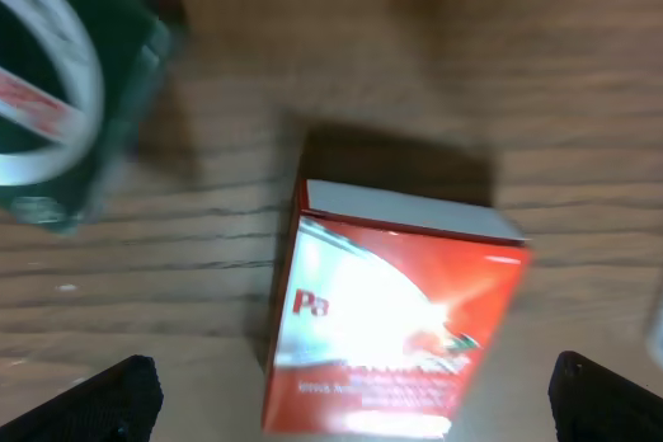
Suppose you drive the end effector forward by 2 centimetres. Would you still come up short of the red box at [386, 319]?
yes

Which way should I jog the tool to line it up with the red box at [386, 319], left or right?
right

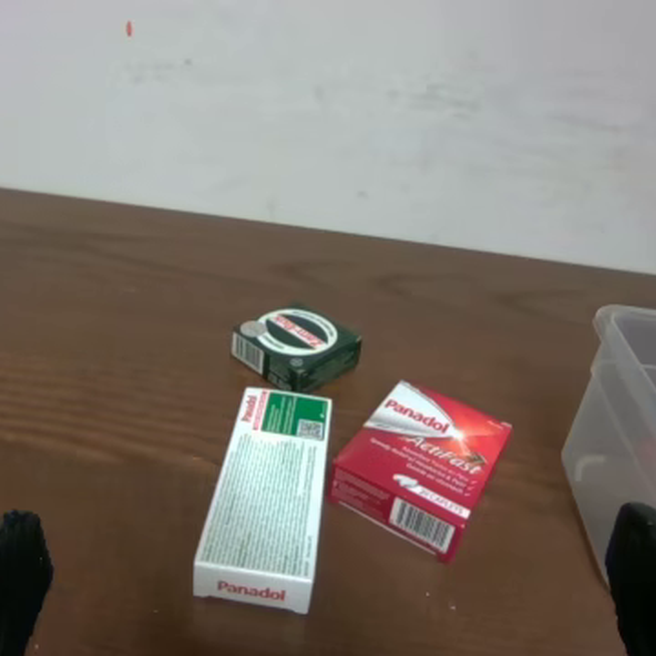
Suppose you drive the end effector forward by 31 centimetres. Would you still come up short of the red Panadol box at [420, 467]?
no

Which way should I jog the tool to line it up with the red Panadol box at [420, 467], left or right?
right

